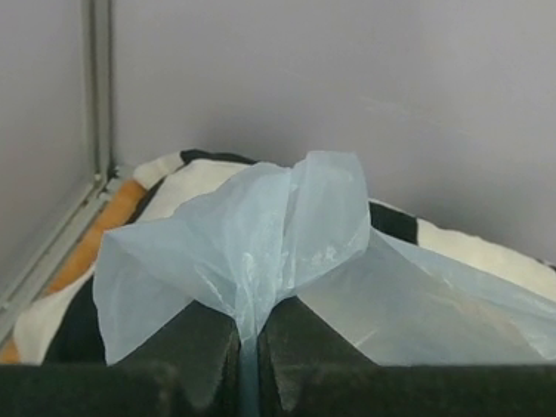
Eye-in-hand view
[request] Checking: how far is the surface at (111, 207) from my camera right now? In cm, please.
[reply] Approximately 84.2 centimeters
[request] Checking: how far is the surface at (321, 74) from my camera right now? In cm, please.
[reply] Approximately 70.0 centimeters
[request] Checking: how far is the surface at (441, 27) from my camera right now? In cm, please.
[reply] Approximately 62.2 centimeters
